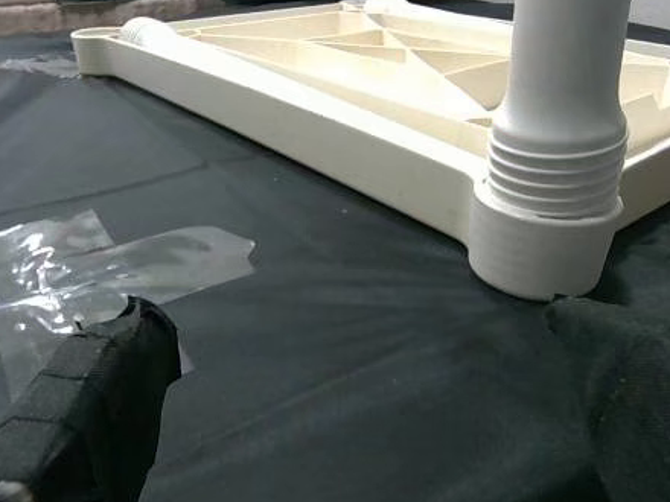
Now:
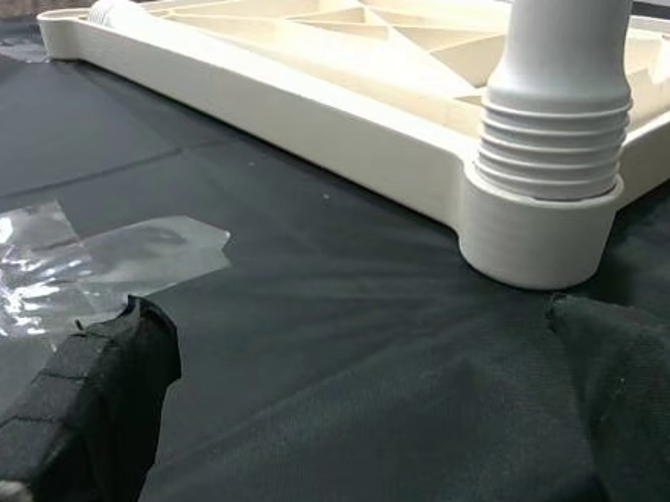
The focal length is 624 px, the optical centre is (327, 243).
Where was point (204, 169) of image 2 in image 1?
[230, 183]
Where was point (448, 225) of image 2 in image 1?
[458, 240]
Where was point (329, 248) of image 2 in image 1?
[347, 258]
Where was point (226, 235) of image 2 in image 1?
[251, 244]
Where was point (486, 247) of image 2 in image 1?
[493, 260]
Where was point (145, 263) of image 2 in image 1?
[175, 269]
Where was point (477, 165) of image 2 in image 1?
[486, 184]
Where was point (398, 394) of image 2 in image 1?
[409, 391]
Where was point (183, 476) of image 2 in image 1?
[214, 458]
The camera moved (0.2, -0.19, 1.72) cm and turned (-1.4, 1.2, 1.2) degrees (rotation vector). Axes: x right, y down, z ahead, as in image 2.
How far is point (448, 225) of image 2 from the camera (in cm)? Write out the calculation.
In image 1: (458, 240)
Lens distortion: small
Without the rotation = (458, 240) rotated by (1.4, -1.2, -1.2) degrees = (444, 222)
Disparity in x = 444 - 448 = -4 px, too small to triangulate
Estimated depth ~ 25.0 cm
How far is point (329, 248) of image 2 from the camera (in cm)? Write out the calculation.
In image 1: (347, 258)
Lens distortion: small
Without the rotation = (347, 258) rotated by (1.4, -1.2, -1.2) degrees = (334, 242)
Disparity in y = 242 - 248 = -6 px, too small to triangulate
Estimated depth ~ 23.7 cm
